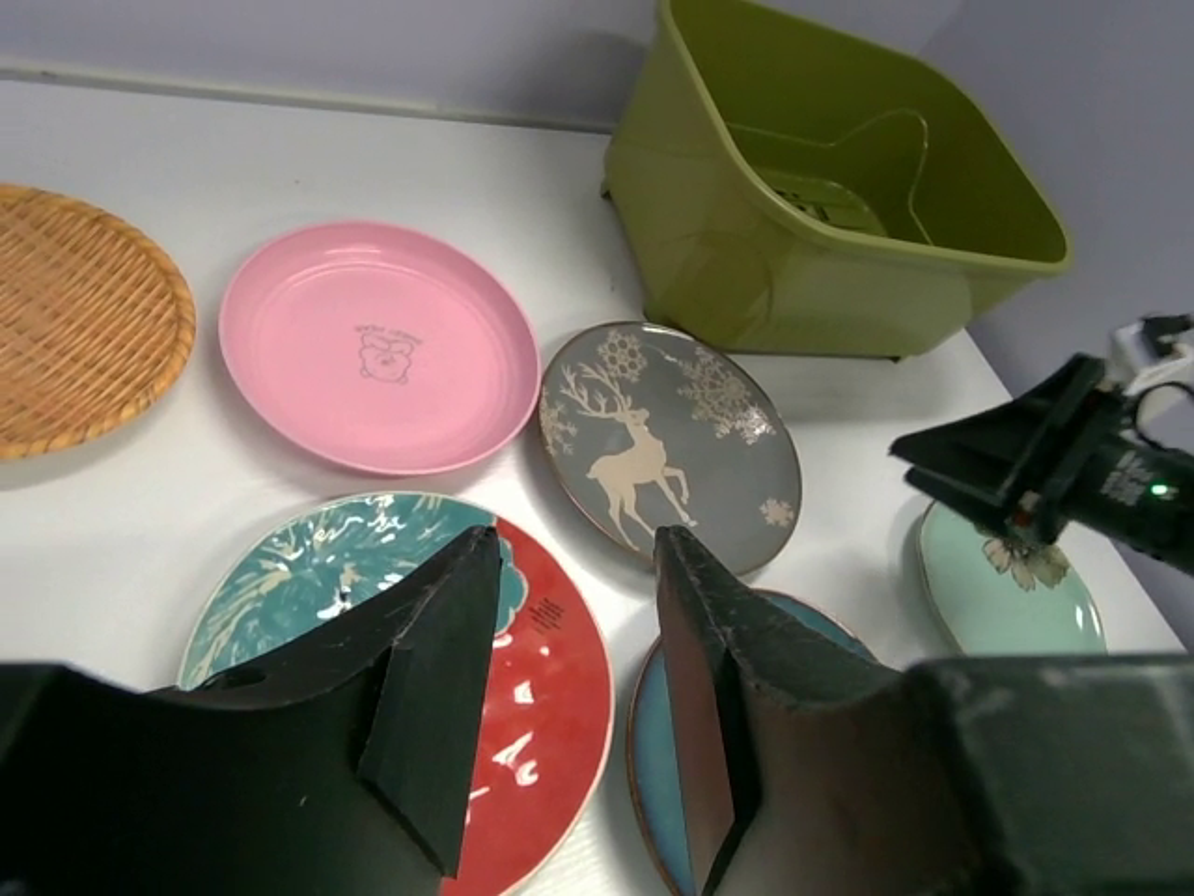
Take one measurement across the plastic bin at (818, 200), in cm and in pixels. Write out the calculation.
Actual size ~ 36.7 cm
Edges: (616, 132), (1033, 279)
Size in the image = sqrt((1033 - 616)**2 + (279 - 132)**2) = 442 px
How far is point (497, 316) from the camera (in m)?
0.522
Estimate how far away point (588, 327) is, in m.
0.574
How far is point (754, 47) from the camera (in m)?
0.620
